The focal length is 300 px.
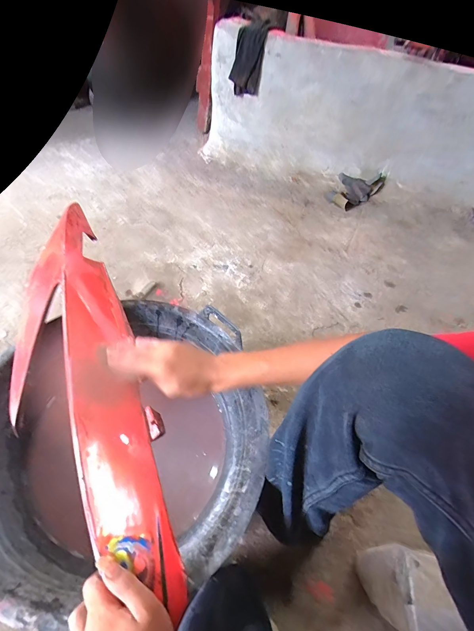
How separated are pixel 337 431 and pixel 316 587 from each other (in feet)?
1.484

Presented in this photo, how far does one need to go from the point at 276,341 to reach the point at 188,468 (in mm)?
398

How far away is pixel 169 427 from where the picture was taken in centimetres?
58.1

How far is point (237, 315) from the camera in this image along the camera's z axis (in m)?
0.870

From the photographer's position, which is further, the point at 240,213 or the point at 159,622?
the point at 240,213

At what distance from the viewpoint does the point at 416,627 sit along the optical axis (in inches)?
15.18

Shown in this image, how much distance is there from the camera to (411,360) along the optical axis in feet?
0.673

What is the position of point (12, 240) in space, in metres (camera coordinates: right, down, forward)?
(-0.726, -0.243, 0.969)

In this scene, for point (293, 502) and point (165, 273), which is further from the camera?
point (165, 273)

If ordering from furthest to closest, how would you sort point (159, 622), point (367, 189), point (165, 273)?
point (367, 189)
point (165, 273)
point (159, 622)

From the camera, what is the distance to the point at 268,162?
136.8cm

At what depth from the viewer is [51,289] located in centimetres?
51.5

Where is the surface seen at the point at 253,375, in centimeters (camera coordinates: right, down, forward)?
(2.3, 8.2, 41.1)

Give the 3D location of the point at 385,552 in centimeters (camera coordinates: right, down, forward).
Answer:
(22.7, 36.2, 45.8)

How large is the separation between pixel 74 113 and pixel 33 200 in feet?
2.251

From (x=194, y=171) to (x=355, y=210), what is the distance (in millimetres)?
728

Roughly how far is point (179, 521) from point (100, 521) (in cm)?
19.4

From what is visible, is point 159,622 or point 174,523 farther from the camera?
point 174,523

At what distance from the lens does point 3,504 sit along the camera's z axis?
0.439 metres

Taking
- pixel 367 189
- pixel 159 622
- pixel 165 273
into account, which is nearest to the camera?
pixel 159 622

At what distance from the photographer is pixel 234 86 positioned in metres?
1.212

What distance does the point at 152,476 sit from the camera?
377 millimetres

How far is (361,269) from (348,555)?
2.641 feet
